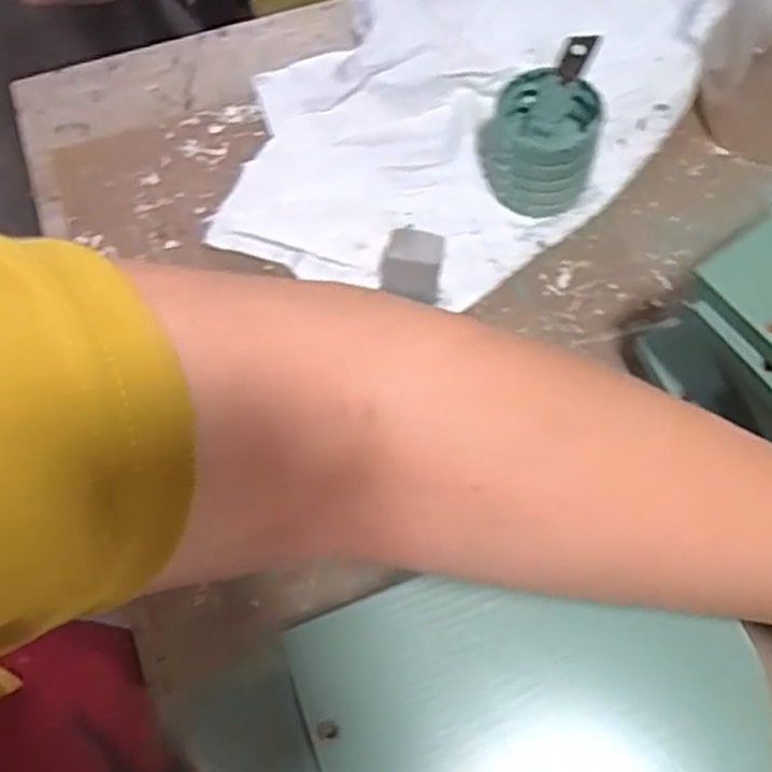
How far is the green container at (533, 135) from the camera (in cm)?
47.8
